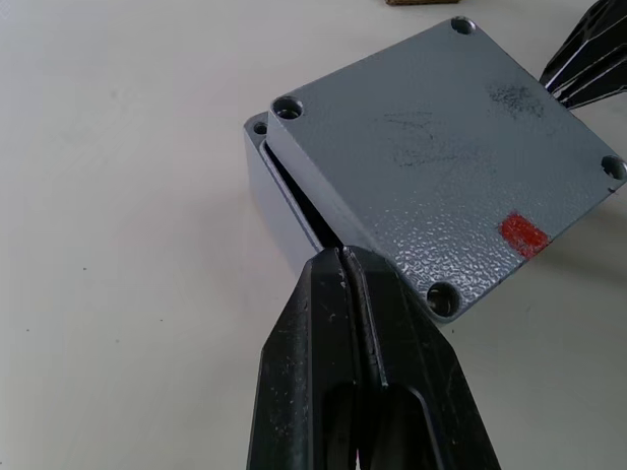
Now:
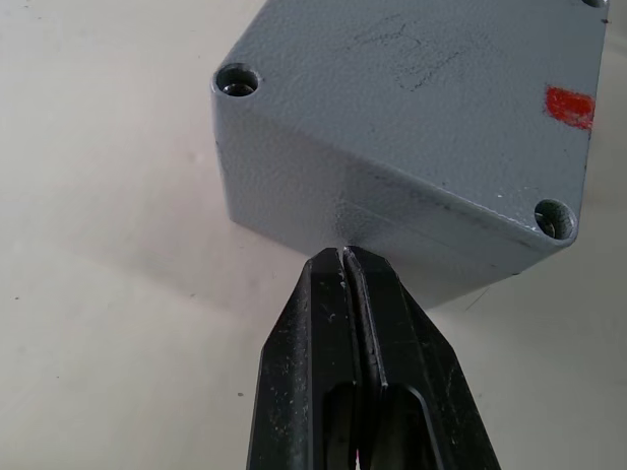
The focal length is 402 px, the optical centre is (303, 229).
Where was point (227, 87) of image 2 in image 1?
moved
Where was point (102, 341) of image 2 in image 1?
[233, 355]
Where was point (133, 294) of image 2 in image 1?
[254, 317]
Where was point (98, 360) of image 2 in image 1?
[232, 370]
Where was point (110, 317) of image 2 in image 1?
[237, 335]
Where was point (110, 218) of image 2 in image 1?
[228, 256]
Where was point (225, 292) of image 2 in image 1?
hidden
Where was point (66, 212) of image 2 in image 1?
[194, 252]
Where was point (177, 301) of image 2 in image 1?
hidden
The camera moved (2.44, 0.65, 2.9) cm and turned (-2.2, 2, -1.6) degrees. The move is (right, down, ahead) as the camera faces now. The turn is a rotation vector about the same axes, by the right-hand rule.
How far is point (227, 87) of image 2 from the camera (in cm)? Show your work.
In image 1: it moved, so can't triangulate
Estimated depth ~ 7.3 cm
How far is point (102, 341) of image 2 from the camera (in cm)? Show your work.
In image 1: (233, 355)
Lens distortion: small
Corrected for the turn = (233, 355) rotated by (2.2, -2, 1.6) degrees = (216, 337)
Parallax in x = 216 - 102 = 114 px
Pixels from centre = 216 - 303 = -87 px
Depth = (focal length * move right - pixels from centre * move ahead) / parallax = (402 * 2.44 - (-87) * 2.9) / 114 = (980.88 - (-252.3)) / 114 = 1233.18 / 114 = 10.8 cm
